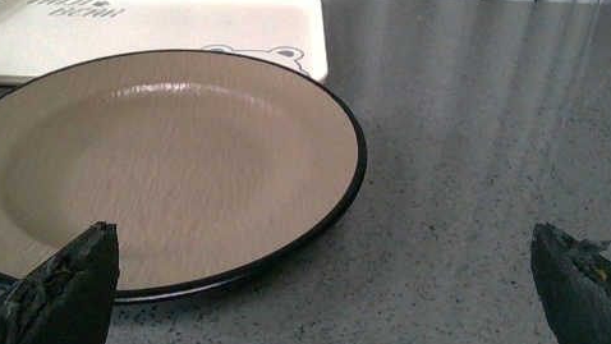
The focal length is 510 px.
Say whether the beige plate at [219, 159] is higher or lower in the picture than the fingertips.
higher

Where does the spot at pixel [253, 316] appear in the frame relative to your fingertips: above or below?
below

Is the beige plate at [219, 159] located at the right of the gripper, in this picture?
nope

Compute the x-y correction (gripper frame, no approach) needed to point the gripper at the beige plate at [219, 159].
left: 4.1 centimeters; down: 10.3 centimeters

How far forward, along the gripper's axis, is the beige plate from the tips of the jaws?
around 18.0 centimeters

